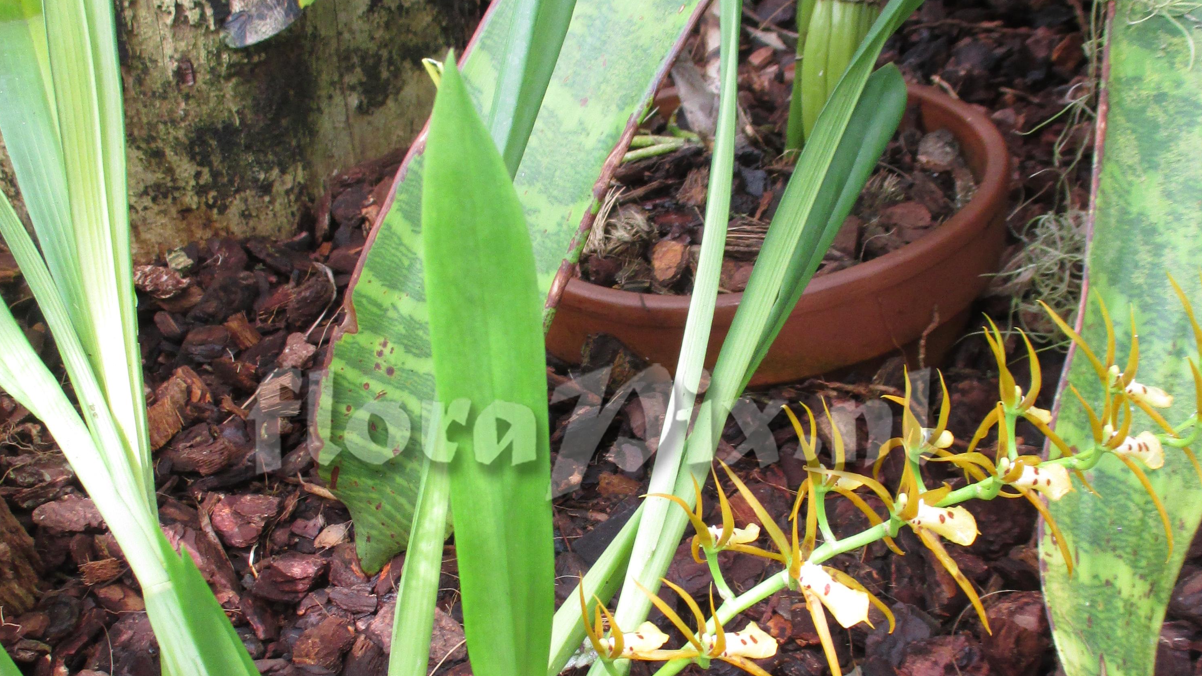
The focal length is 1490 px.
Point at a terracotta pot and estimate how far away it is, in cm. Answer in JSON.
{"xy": [838, 295], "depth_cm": 71.8}
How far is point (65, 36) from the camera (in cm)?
48.4
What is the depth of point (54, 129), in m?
0.489
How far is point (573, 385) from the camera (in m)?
0.787
